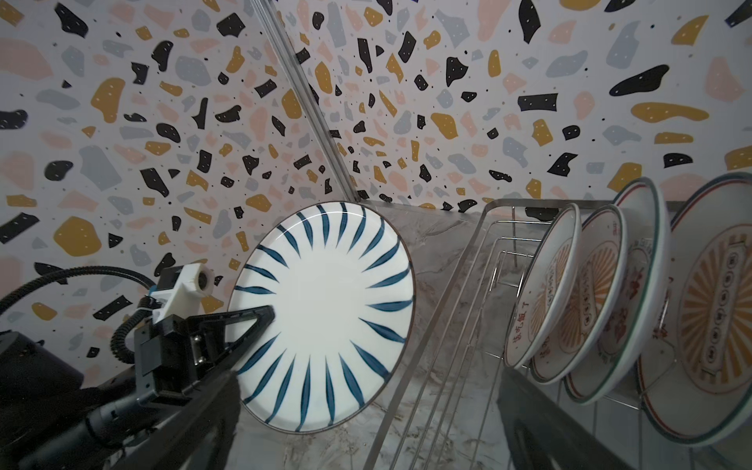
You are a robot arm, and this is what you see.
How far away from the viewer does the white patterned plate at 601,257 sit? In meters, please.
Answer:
0.217
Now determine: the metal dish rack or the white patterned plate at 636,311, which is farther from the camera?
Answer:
metal dish rack
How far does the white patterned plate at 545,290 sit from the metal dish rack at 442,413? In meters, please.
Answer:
0.186
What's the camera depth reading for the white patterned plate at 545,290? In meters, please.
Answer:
0.299
